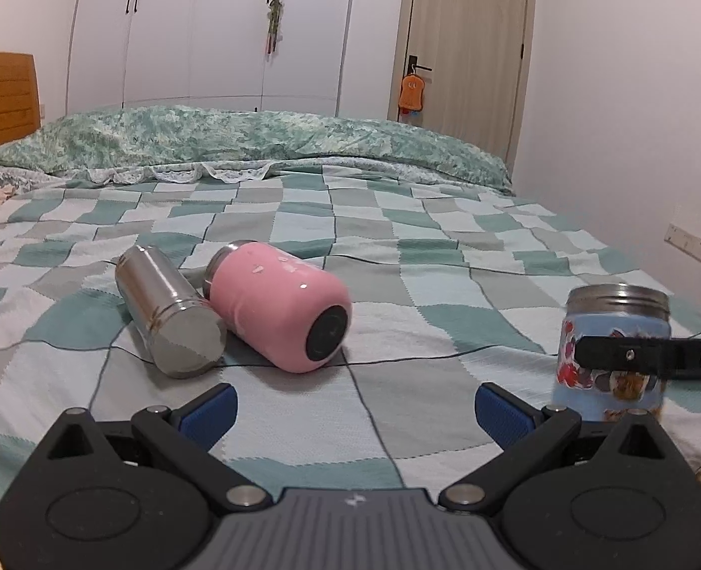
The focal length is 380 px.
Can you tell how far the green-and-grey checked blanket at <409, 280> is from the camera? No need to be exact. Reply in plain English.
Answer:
454 millimetres, roughly.
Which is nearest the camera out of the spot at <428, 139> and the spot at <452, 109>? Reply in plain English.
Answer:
The closer one is the spot at <428, 139>.
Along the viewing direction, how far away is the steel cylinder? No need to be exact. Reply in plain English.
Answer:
Depth: 239 millimetres.
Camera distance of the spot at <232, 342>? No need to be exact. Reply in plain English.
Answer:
It's 306 millimetres away.
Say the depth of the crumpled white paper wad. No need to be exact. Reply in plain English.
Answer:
I can't spot any crumpled white paper wad.
